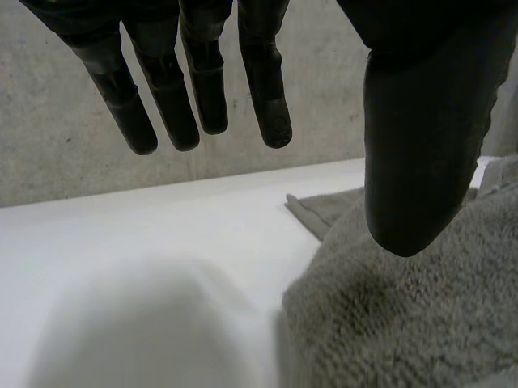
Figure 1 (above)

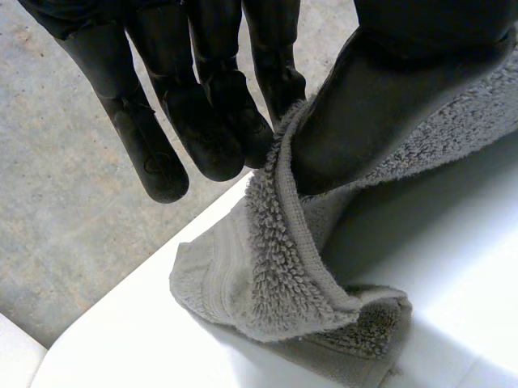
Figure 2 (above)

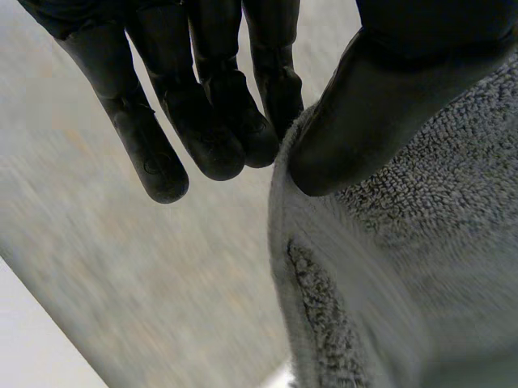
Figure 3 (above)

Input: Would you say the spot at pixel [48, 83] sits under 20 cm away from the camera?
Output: nope
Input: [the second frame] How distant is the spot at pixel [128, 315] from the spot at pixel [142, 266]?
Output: 15.2 cm
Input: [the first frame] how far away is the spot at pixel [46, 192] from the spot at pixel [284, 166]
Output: 46.5 cm
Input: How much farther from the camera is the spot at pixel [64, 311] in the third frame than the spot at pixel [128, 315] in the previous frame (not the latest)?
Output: 12.0 cm
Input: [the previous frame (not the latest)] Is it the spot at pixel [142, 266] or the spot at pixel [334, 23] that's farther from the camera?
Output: the spot at pixel [334, 23]
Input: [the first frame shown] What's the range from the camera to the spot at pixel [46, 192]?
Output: 53.4 cm
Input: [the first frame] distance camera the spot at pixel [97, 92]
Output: 53.9 cm
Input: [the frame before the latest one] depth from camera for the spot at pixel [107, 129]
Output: 55.6 cm
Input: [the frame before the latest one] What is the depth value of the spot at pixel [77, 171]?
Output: 54.4 cm
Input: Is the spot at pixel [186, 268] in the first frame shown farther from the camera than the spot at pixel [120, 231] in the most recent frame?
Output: nope
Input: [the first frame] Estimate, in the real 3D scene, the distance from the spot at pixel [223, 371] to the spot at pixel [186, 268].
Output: 13.5 cm
